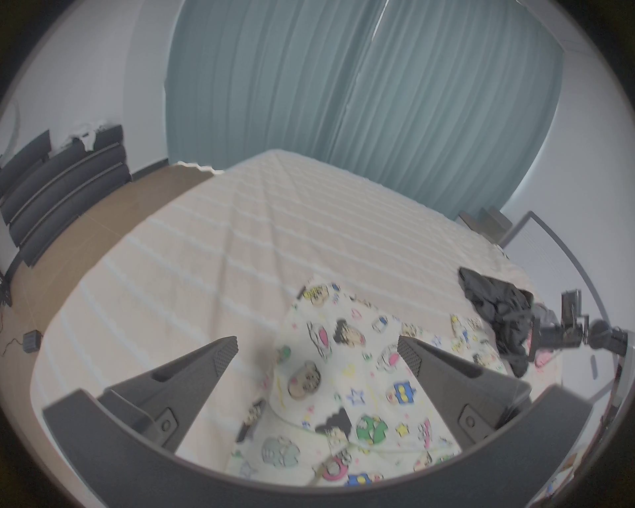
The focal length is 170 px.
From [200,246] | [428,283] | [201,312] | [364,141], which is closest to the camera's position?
[201,312]

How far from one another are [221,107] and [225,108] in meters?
0.044

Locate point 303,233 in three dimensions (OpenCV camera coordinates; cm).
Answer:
(-3.5, -5.1, 43.1)

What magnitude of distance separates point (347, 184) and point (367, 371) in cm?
77.6

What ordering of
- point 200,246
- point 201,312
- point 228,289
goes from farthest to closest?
point 200,246
point 228,289
point 201,312

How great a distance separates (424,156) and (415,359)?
1.462 meters

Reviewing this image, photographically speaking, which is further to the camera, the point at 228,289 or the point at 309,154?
the point at 309,154

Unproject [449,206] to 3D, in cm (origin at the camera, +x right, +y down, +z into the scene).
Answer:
(119.0, -42.4, 127.1)

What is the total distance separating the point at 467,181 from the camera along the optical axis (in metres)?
1.071

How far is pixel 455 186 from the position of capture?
44.50 inches

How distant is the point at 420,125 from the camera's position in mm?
906

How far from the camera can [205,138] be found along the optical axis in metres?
1.199

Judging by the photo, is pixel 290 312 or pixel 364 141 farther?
pixel 364 141

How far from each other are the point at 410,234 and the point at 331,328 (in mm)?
533

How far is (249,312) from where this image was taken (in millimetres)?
255

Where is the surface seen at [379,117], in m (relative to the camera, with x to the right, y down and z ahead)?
(0.426, -0.933, 0.937)

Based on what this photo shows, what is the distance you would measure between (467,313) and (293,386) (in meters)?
0.534

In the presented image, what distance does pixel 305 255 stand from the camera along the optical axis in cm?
38.0

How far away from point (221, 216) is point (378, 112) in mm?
1201

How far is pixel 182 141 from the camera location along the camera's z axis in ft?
3.971

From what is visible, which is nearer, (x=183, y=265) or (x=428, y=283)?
(x=183, y=265)

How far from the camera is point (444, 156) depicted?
1.004m

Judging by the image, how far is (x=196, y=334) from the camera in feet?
0.667
